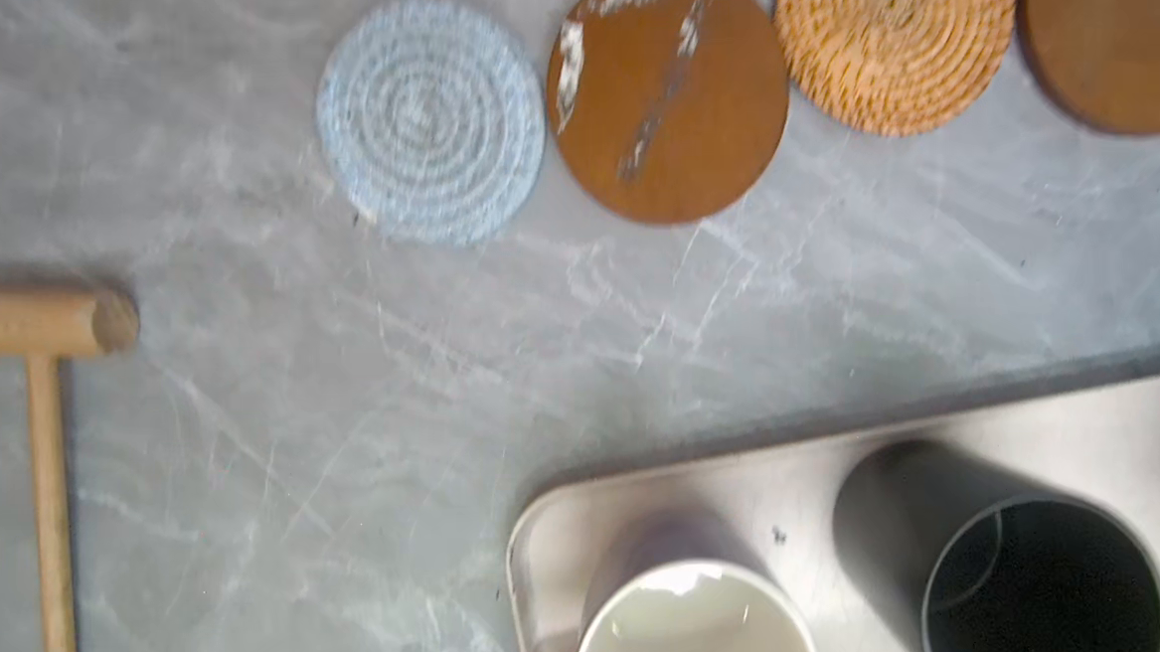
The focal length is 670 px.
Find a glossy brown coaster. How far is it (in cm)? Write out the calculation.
Position in the image: (668, 90)
Edges: (550, 124), (782, 59)
Span in pixels = √((782 - 550)² + (124 - 59)²) = 241 px
Physical span ≈ 10.8 cm
Depth = focal length × physical span / span in pixels = 670 × 10.8 / 241 = 30.0 cm
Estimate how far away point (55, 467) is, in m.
0.313
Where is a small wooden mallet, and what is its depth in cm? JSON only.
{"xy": [45, 327], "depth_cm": 29.7}
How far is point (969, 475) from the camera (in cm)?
24.6
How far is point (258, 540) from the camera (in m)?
0.326
